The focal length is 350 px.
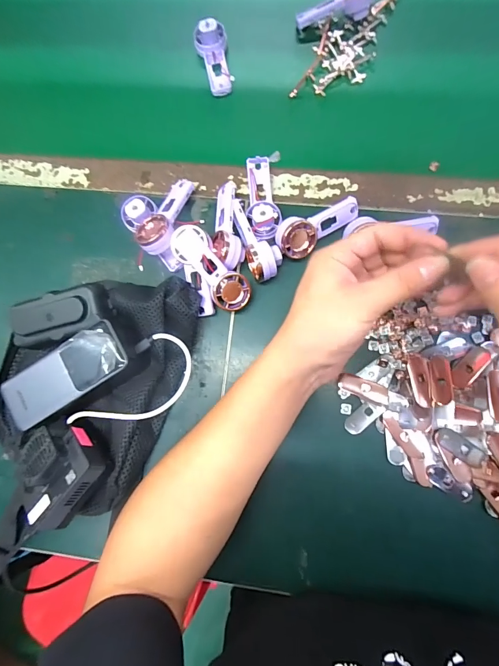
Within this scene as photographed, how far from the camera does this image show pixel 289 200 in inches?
15.64

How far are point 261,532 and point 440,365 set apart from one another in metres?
0.246

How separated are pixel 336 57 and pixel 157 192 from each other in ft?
0.873

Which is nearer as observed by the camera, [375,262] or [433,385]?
[375,262]

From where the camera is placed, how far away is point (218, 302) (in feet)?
1.182

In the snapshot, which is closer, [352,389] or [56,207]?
[352,389]

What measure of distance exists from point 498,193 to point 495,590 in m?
0.390

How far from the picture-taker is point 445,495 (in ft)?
1.101

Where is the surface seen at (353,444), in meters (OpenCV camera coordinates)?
(0.106, 0.114, 0.357)

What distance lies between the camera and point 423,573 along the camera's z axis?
1.075ft

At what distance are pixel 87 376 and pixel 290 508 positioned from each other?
239 millimetres

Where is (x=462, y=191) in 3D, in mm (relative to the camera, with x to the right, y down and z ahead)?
(230, -153, 378)

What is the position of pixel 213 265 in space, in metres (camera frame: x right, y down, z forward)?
(-0.036, -0.067, 0.350)

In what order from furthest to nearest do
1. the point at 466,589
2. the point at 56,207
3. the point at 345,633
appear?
the point at 56,207, the point at 466,589, the point at 345,633

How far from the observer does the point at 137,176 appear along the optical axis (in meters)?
0.417

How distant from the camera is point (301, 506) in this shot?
356mm

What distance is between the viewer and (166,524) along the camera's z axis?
0.278 meters

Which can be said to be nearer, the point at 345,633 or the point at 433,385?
the point at 345,633

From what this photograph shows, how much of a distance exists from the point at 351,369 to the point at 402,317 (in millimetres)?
76

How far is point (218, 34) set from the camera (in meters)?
0.424

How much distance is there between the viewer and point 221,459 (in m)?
0.278

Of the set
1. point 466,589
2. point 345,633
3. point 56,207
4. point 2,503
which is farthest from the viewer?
point 56,207
